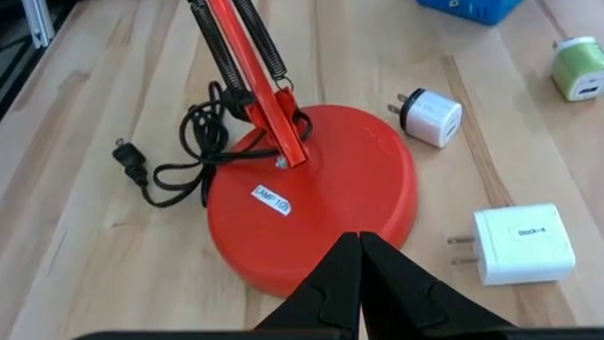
Does the white charger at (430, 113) come after or before the image centre in a right-to-left scan?
before
In a coordinate system for this image where y increases upward, would the small charger block at (524, 248) get a higher y value than the white charger?
no
Would turning the camera to the left make the small charger block at (524, 248) drift toward the edge of the frame?
yes
A box must be placed so both the small charger block at (524, 248) and the white charger are to its left in the image. Which one should it sit just beside, the white charger or the small charger block at (524, 248)?
the small charger block
